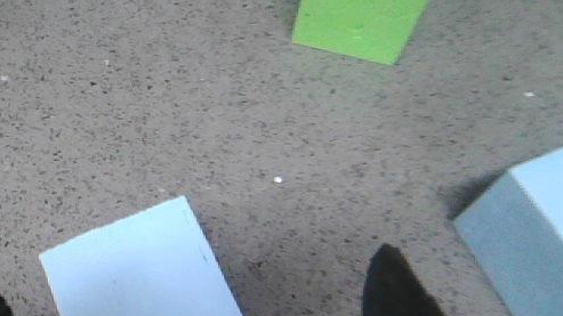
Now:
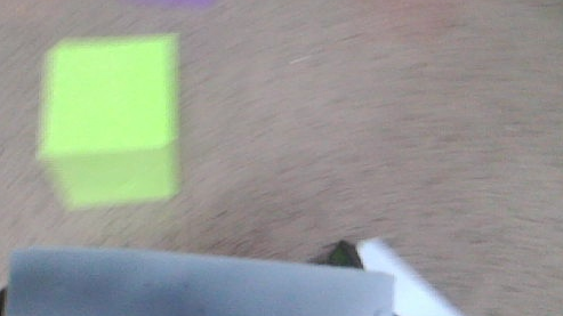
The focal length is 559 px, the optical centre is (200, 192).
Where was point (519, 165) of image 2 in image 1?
out of view
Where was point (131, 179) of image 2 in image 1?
[373, 23]
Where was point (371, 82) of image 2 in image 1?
out of view
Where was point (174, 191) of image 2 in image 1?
[397, 57]
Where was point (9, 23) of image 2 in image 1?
out of view
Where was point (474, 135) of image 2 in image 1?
out of view
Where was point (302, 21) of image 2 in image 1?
out of view
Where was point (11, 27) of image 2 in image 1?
out of view
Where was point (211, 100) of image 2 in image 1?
out of view
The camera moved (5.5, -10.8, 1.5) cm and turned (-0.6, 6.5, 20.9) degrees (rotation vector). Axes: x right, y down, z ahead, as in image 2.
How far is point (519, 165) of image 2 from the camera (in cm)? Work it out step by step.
Match in image 1: out of view, so can't triangulate
Depth by eye: about 32.0 cm
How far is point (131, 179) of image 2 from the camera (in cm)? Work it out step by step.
Match in image 1: (373, 23)
Lens distortion: small
With the camera's turn undone = (373, 23) rotated by (0.6, -6.5, -20.9) degrees = (237, -18)
Disparity in y = -18 - 179 = -197 px
Pixels from centre = -18 - 192 = -210 px
Depth = (focal length * move down - pixels from centre * move ahead) / disparity = (559 * (-10.8) - (-210) * 1.5) / (-197) = (-6037.2 - (-315)) / (-197) = -5722.2 / (-197) = 29.0 cm
